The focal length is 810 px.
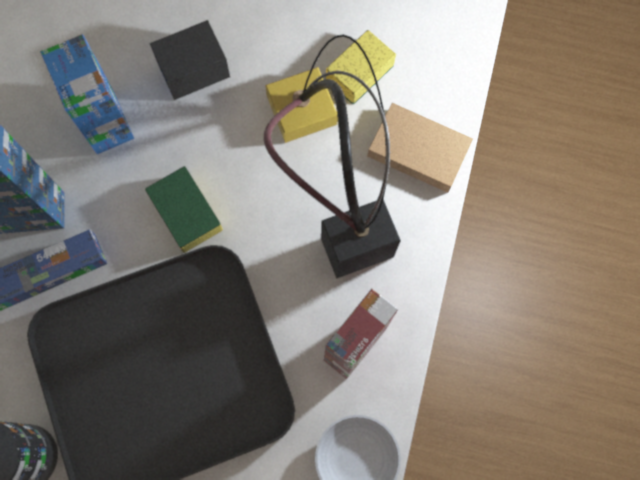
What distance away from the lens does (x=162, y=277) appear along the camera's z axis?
116.1 cm

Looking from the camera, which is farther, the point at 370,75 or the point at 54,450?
the point at 370,75

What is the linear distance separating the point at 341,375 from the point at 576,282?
2.870 ft

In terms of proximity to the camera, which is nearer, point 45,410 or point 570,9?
point 45,410

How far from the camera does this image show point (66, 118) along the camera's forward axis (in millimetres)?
1225

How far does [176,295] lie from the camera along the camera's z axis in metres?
1.155

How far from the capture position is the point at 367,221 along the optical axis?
104.5 cm

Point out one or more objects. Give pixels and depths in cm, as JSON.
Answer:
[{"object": "sponge", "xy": [184, 209], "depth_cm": 115.2}]

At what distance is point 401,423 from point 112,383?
1.322 feet

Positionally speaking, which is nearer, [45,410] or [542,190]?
[45,410]

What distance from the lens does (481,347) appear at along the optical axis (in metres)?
1.773

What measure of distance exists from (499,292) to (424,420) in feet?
1.080

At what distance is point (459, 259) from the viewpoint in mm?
1822

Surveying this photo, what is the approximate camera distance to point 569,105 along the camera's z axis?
192.0 cm

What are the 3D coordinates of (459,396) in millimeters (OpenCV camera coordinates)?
(300, 337, 1746)

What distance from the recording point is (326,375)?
3.713 feet

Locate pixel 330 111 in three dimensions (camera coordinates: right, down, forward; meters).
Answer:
(0.015, -0.188, 1.188)

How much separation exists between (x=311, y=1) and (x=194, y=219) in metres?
0.406
